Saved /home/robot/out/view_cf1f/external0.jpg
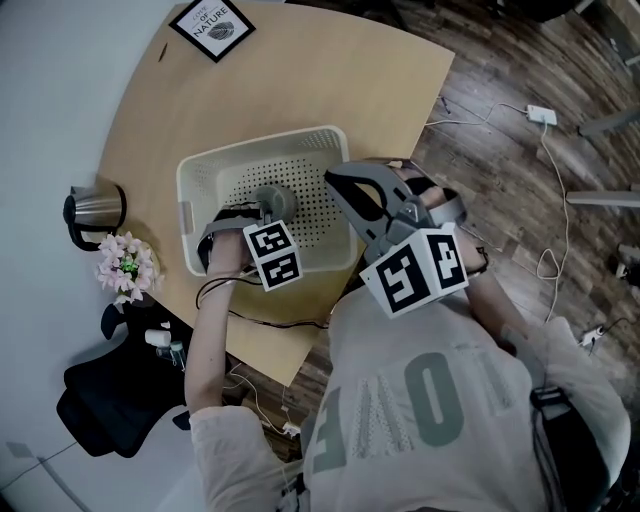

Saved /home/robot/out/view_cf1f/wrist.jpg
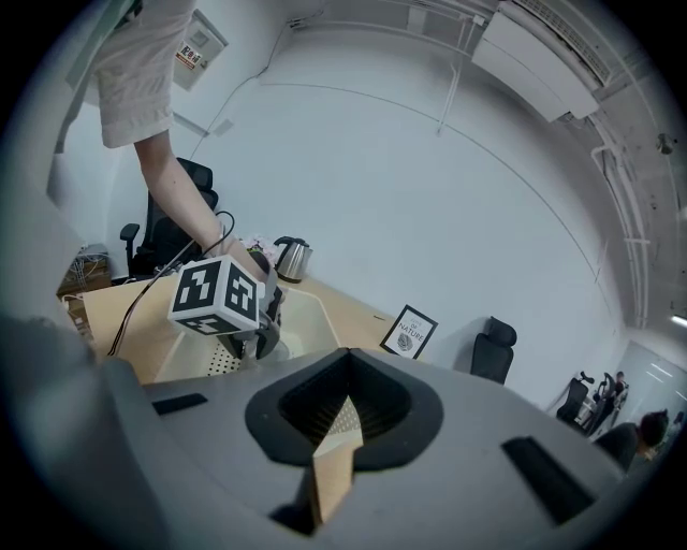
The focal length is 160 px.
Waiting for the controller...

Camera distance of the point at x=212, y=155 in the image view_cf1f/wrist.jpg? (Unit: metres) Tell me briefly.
It's about 1.077 m away.
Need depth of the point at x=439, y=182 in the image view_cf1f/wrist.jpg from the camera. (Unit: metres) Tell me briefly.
That's 0.901 m.
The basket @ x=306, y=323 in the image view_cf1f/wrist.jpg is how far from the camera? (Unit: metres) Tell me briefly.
0.450 m.
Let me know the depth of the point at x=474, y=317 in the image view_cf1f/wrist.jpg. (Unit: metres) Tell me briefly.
Its depth is about 0.984 m.
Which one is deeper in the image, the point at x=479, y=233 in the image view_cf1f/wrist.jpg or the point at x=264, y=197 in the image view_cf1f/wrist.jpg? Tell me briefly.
The point at x=264, y=197 in the image view_cf1f/wrist.jpg is the more distant one.
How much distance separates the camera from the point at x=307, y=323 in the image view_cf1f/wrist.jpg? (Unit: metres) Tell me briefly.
It's about 0.448 m away.
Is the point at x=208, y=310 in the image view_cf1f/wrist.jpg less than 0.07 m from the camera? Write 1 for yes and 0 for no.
0
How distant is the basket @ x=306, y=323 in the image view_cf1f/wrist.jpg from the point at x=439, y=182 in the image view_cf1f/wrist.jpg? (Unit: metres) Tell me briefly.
roughly 1.134 m
